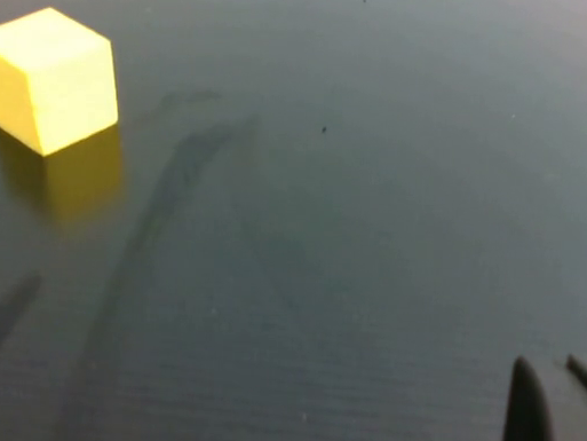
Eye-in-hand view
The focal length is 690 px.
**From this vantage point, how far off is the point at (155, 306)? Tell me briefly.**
About 19.2 centimetres.

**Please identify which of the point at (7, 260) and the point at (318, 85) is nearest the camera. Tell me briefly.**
The point at (7, 260), by the look of it.

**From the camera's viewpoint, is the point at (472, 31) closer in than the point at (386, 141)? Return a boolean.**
False

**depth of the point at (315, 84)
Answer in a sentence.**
It's about 28.7 centimetres away.

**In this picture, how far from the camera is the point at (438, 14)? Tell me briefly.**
34.7 centimetres, roughly.

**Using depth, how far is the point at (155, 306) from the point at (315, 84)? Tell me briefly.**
Estimated: 13.3 centimetres.

